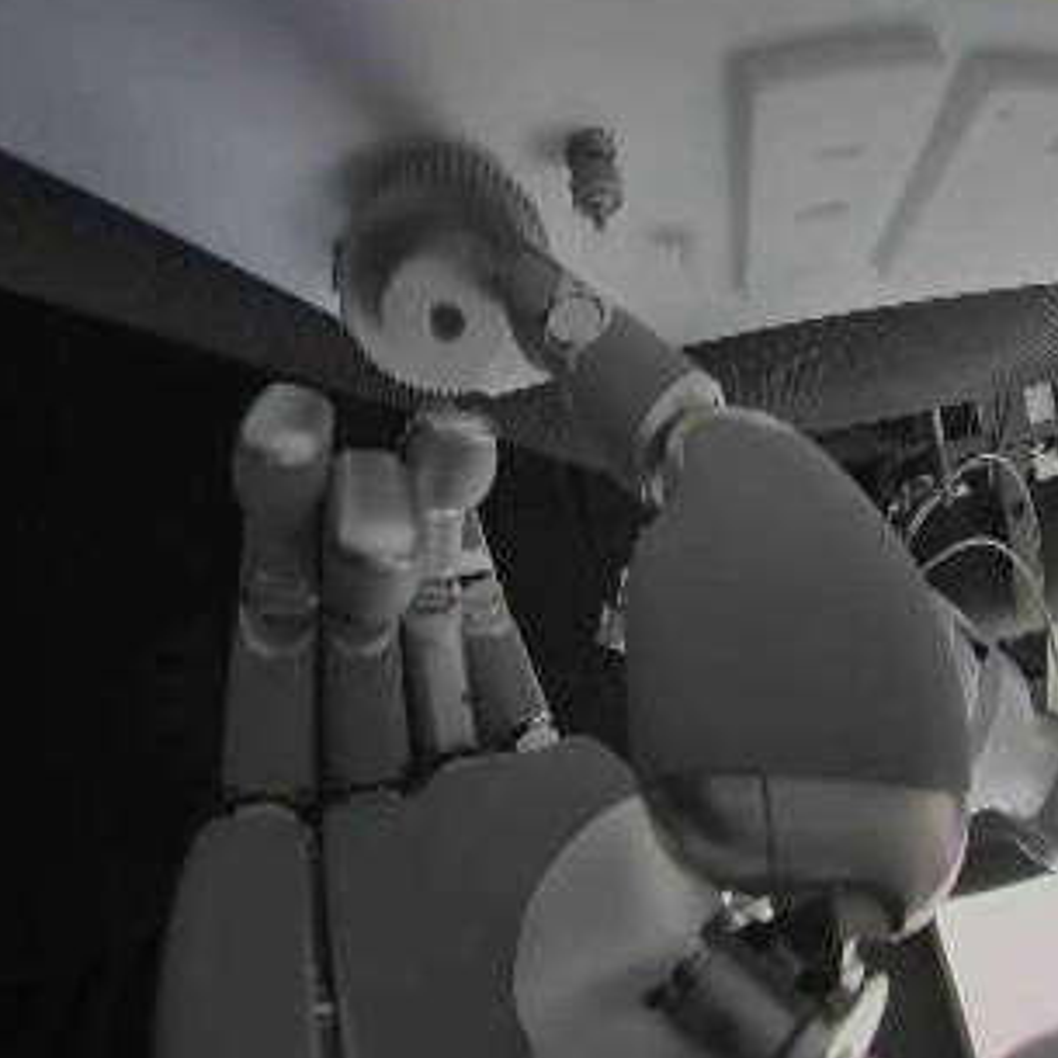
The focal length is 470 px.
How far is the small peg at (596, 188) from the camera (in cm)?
10.2
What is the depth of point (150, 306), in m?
0.137
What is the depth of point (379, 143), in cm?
10.0
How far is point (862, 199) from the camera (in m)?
0.125
